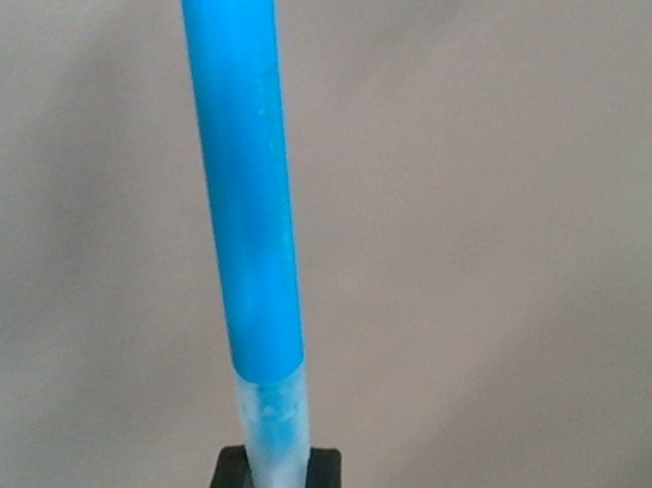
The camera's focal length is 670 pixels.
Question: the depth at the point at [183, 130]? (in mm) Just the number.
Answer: 277

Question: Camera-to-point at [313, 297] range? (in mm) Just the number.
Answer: 338

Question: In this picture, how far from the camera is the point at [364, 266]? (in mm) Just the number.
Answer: 340

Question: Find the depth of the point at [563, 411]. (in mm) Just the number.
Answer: 451

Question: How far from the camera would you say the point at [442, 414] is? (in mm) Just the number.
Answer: 410

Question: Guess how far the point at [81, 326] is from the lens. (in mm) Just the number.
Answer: 302

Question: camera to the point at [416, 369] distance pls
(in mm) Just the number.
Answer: 386

